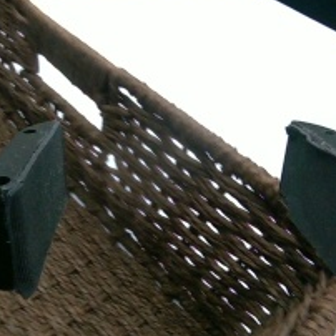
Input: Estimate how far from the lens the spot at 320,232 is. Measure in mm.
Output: 99 mm
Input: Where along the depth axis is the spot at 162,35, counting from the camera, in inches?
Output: 18.8 in
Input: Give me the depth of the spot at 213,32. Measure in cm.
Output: 51.6 cm
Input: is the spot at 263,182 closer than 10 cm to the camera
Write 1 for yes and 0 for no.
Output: 0
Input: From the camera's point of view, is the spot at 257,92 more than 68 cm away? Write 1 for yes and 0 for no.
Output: 0
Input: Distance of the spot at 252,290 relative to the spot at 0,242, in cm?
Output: 13.1 cm
